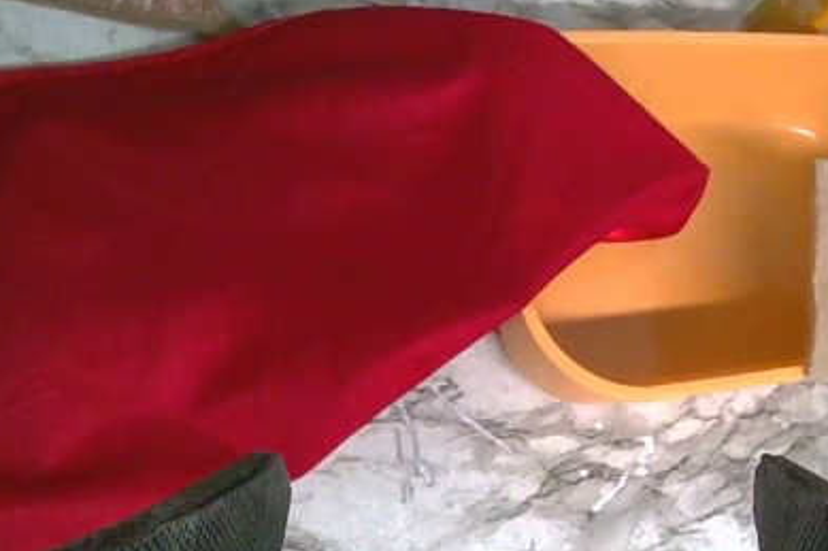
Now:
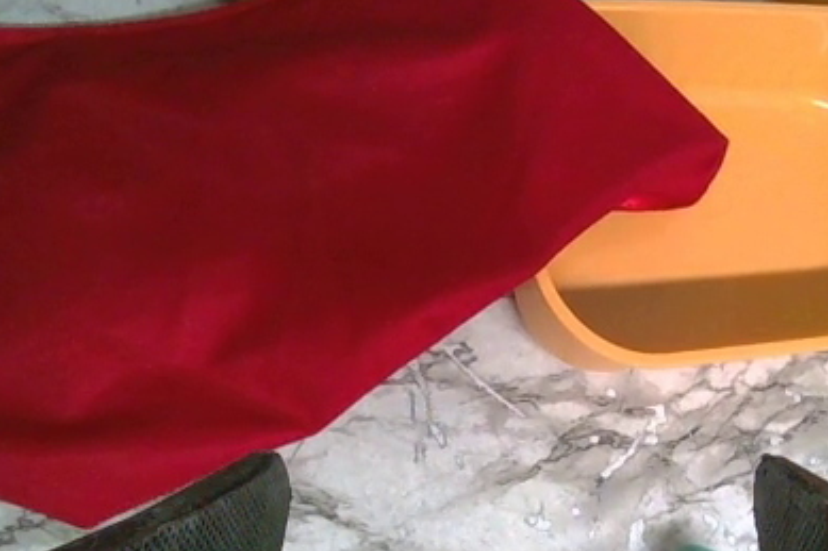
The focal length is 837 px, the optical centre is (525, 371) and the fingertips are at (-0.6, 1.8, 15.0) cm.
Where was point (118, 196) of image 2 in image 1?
[93, 239]
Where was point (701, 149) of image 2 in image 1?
[683, 179]
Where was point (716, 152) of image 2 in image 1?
[697, 181]
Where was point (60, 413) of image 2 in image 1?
[36, 464]
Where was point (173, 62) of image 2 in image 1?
[148, 102]
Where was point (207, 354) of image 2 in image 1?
[188, 398]
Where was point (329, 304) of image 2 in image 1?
[312, 343]
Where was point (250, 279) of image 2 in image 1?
[230, 320]
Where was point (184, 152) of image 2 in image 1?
[160, 192]
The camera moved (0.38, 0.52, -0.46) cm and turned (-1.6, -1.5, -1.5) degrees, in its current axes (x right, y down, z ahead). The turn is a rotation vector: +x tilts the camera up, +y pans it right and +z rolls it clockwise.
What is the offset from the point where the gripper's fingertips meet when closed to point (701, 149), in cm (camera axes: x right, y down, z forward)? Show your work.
Match in image 1: (683, 179)
Lens distortion: small
With the camera's turn undone = (683, 179) rotated by (1.6, 1.5, 1.5) degrees = (712, 158)
Parallax in x = 712 - 701 = 11 px
Pixels from centre = 712 - 525 = 187 px
Depth = (focal length · move right - pixels from centre · move ahead) / parallax = (837 · 0.38 - 187 · (-0.46)) / 11 = (318.06 - (-86.02)) / 11 = 404.08 / 11 = 36.7 cm
Right of the camera = (x - centre x) · depth / focal length = (701 - 525) · 36.7 / 837 = 7.7 cm
Down from the camera = (y - centre y) · depth / focal length = (149 - 371) · 36.7 / 837 = -9.7 cm
From the fingertips = (right, down, depth) - fingertips = (7.7, -9.7, 36.7) - (-0.6, 1.8, 15.0) = (8.3, -11.5, 21.7) cm
Between the fingers? no
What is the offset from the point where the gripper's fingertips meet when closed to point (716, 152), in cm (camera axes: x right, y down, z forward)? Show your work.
Match in image 1: (697, 181)
Lens distortion: small
With the camera's turn undone = (697, 181) rotated by (1.6, 1.5, 1.5) degrees = (727, 160)
Parallax in x = 727 - 716 = 11 px
Pixels from centre = 727 - 525 = 202 px
Depth = (focal length · move right - pixels from centre · move ahead) / parallax = (837 · 0.38 - 202 · (-0.46)) / 11 = (318.06 - (-92.92)) / 11 = 410.98 / 11 = 37.4 cm
Right of the camera = (x - centre x) · depth / focal length = (716 - 525) · 37.4 / 837 = 8.5 cm
Down from the camera = (y - centre y) · depth / focal length = (152 - 371) · 37.4 / 837 = -9.8 cm
From the fingertips = (right, down, depth) - fingertips = (8.5, -9.8, 37.4) - (-0.6, 1.8, 15.0) = (9.1, -11.6, 22.4) cm
Between the fingers? no
